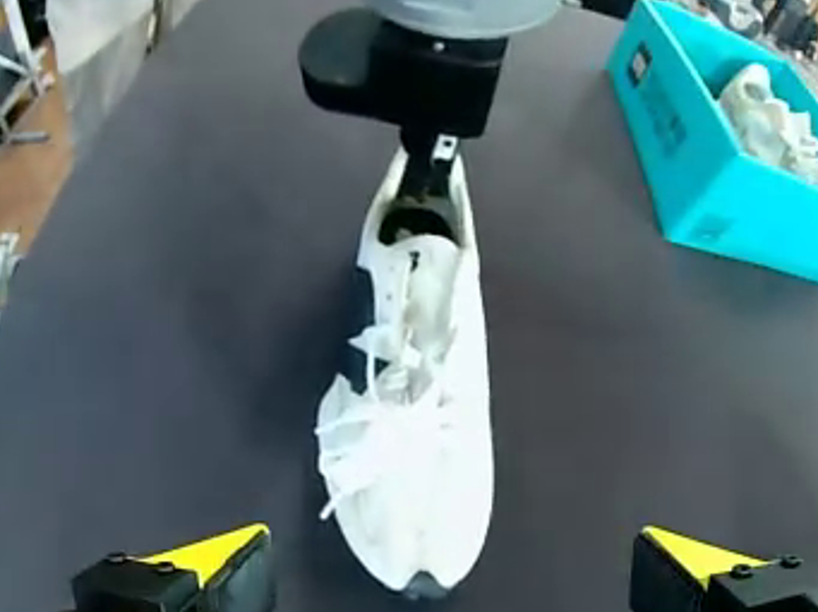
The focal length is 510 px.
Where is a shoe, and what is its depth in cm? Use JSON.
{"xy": [404, 421], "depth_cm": 26.5}
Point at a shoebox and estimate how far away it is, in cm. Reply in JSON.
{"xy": [728, 205], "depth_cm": 44.2}
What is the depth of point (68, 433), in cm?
29.4
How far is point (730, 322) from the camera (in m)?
0.474
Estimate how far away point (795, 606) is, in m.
0.062
